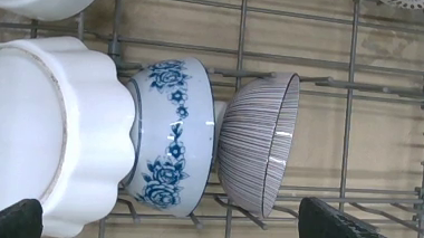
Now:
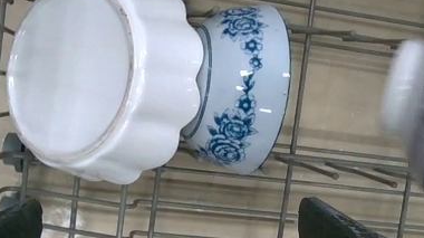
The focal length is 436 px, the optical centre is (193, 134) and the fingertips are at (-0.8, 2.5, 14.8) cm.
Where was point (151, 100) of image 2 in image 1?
[87, 159]
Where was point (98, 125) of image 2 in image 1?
[37, 188]
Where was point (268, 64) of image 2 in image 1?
[193, 112]
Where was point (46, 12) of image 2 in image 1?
out of view
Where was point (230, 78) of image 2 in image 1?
[160, 127]
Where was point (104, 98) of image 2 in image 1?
[41, 161]
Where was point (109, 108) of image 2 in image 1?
[47, 171]
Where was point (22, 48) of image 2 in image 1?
out of view
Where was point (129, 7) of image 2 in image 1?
[60, 73]
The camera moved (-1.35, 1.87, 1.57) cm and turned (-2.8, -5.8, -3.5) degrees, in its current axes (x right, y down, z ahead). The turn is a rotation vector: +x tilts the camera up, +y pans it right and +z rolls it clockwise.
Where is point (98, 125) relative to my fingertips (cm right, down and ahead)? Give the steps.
Same point in image 1: (37, 188)
Lens distortion: small
Corrected for the turn = (37, 188) rotated by (2.8, 5.8, 3.5) degrees = (84, 157)
Shift in y = 157 - 125 = 32 px
Pixels from centre = 157 - 134 = 23 px
Depth = (focal length · move down - pixels from centre · move ahead) / shift = (436 · 1.87 - 23 · 1.57) / 32 = (815.32 - 36.11) / 32 = 779.21 / 32 = 24.4 cm
Right of the camera = (x - centre x) · depth / focal length = (98 - 193) · 24.4 / 436 = -5.3 cm
Down from the camera = (y - centre y) · depth / focal length = (125 - 134) · 24.4 / 436 = -0.5 cm
From the fingertips = (right, down, depth) - fingertips = (-5.3, -0.5, 24.4) - (-0.8, 2.5, 14.8) = (-4.5, -3.0, 9.6) cm
Between the fingers? no
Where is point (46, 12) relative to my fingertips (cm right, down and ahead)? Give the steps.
Same point in image 1: out of view, so can't triangulate
Depth by eye ≈ 27.2 cm
Right of the camera = (x - centre x) · depth / focal length = (46 - 193) · 27.2 / 436 = -9.2 cm
Down from the camera = (y - centre y) · depth / focal length = (12 - 134) · 27.2 / 436 = -7.6 cm
From the fingertips = (right, down, depth) - fingertips = (-9.2, -7.6, 27.2) - (-0.8, 2.5, 14.8) = (-8.4, -10.1, 12.4) cm
Between the fingers? no
